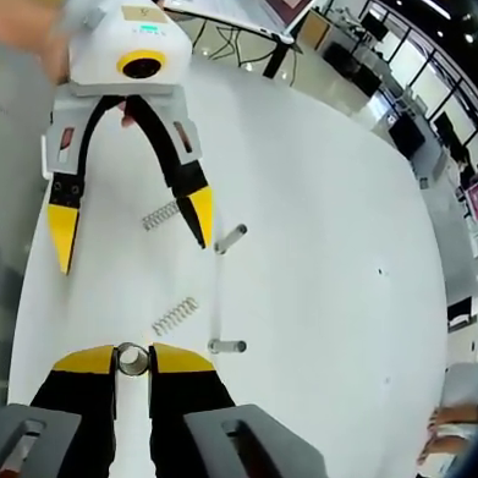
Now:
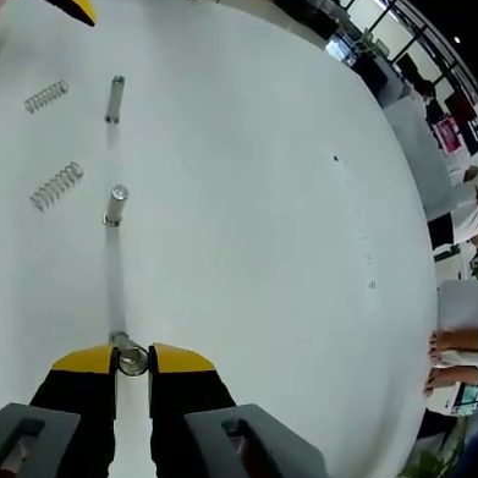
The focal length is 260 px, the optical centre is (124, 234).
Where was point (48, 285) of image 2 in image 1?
hidden
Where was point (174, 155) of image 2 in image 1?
[264, 286]
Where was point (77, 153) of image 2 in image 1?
[192, 285]
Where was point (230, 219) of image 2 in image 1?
[296, 341]
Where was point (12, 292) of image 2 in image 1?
[130, 402]
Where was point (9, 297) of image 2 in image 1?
[126, 405]
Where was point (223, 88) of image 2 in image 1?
[302, 207]
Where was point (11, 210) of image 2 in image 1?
[132, 333]
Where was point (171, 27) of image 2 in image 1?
[259, 124]
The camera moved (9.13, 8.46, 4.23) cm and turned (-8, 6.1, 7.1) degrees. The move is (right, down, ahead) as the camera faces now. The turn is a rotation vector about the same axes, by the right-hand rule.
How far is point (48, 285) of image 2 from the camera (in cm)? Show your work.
Match in image 1: hidden, so can't triangulate
Estimated depth ≈ 20.1 cm
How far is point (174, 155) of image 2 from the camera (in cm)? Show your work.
Match in image 1: (264, 286)
Lens distortion: too large to triangulate
Estimated depth ≈ 25.4 cm
